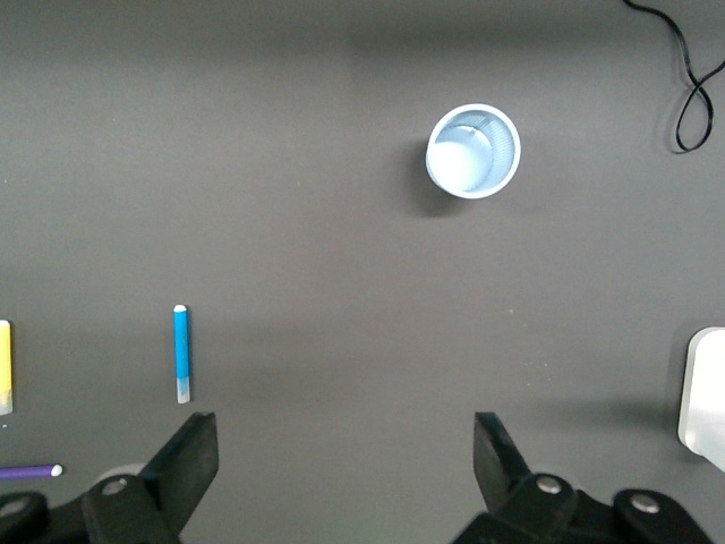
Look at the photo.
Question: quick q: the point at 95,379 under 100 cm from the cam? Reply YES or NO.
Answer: YES

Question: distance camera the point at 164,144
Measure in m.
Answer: about 0.535 m

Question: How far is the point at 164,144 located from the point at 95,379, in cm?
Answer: about 33.1 cm

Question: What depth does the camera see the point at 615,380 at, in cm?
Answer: about 56.3 cm

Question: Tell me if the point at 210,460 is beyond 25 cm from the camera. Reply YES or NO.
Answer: NO

